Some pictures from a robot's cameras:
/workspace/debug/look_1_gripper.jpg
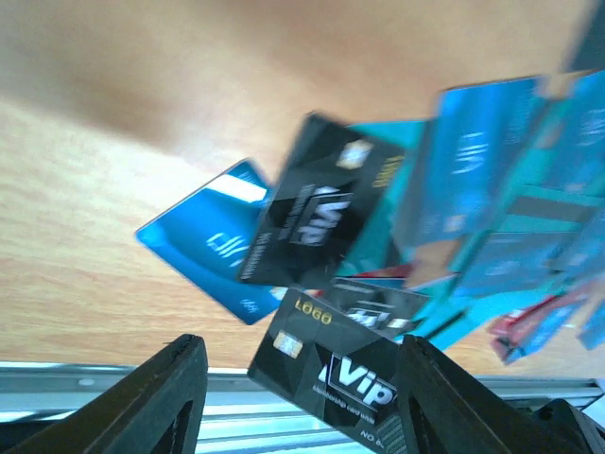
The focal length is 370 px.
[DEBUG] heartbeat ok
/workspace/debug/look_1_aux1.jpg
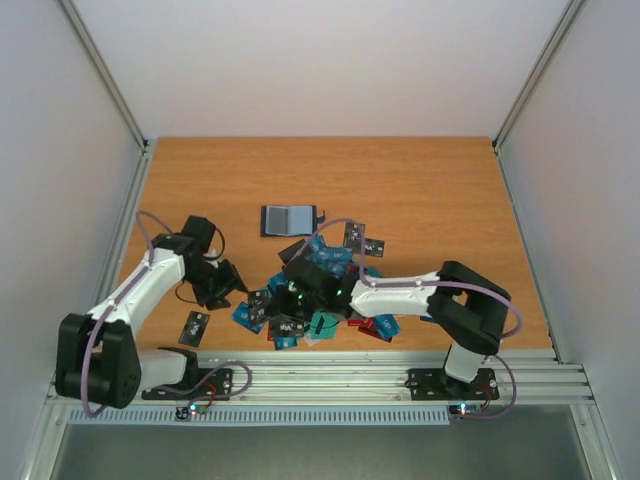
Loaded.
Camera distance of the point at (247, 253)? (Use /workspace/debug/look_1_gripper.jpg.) 17 centimetres
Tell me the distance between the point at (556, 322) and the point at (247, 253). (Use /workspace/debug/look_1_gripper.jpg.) 34 centimetres
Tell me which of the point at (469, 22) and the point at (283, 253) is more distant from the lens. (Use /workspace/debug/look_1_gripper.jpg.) the point at (283, 253)
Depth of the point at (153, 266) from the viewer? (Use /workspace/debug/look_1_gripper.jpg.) 15 centimetres
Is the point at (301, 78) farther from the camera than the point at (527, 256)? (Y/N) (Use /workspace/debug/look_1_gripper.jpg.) N
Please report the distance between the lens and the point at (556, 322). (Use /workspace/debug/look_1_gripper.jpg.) 35 centimetres
